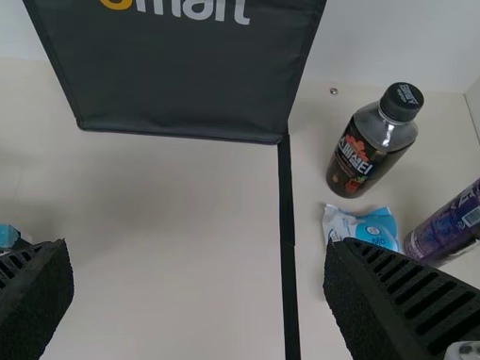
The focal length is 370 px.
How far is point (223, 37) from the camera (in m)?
0.390
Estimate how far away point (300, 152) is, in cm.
53.7
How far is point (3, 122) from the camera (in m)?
0.515
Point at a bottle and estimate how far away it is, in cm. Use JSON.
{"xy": [380, 132], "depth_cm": 40.1}
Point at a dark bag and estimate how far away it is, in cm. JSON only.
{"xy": [179, 68], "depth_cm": 42.6}
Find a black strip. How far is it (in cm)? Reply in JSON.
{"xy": [284, 150], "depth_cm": 53.7}
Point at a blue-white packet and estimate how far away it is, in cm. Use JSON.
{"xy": [373, 226], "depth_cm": 43.1}
